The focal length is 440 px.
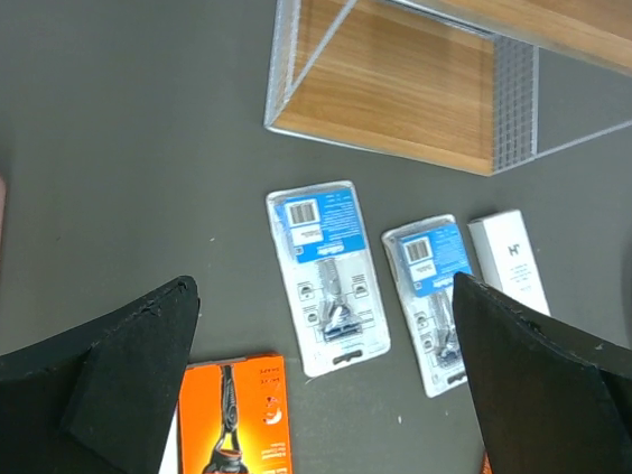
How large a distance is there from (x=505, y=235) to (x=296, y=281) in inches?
10.30

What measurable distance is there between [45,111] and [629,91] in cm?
81.7

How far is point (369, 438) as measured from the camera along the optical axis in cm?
47.6

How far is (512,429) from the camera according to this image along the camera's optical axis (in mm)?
101

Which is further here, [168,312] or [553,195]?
[553,195]

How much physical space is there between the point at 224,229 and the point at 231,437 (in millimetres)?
199

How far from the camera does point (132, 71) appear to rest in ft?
1.434

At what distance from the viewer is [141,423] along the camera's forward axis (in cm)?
10.6

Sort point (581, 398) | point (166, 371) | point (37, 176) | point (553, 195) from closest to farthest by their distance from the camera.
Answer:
point (581, 398), point (166, 371), point (37, 176), point (553, 195)

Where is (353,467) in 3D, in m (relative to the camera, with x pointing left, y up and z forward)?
(-0.040, -0.246, 0.467)

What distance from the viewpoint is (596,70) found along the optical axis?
666 mm

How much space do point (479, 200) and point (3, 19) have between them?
0.548 metres

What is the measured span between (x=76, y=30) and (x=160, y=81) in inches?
3.52

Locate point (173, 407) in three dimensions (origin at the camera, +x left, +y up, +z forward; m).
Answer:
(0.042, -0.050, 0.129)

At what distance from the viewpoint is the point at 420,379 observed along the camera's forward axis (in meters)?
0.505

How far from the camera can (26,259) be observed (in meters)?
0.389

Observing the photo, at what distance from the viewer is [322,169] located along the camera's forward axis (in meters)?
0.494

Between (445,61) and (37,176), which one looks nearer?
(37,176)

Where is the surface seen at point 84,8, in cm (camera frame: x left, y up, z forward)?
(23.0, 22.7, 42.8)

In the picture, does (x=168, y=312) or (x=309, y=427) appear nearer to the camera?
(x=168, y=312)

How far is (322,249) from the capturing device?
0.461 meters

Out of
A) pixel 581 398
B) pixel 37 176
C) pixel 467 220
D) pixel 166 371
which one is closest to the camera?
pixel 581 398

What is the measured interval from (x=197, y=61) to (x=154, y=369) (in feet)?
1.376
